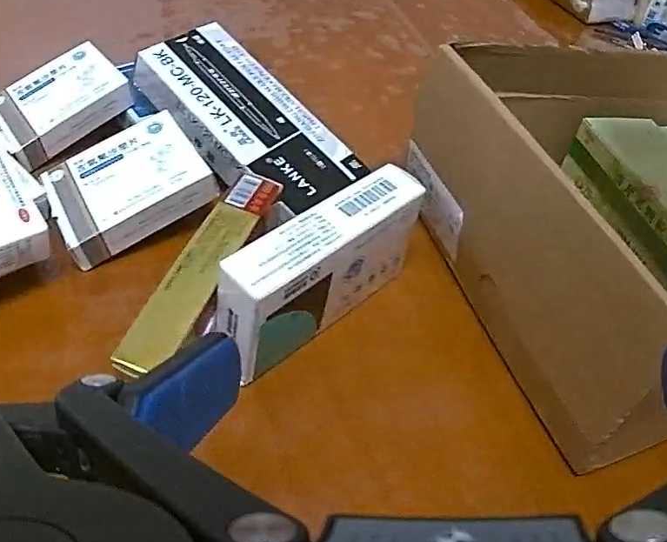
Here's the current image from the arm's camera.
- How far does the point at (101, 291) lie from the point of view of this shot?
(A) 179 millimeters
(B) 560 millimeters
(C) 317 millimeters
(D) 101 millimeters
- C
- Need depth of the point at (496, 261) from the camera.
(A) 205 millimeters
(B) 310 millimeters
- B
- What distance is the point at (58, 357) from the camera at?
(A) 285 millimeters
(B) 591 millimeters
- A
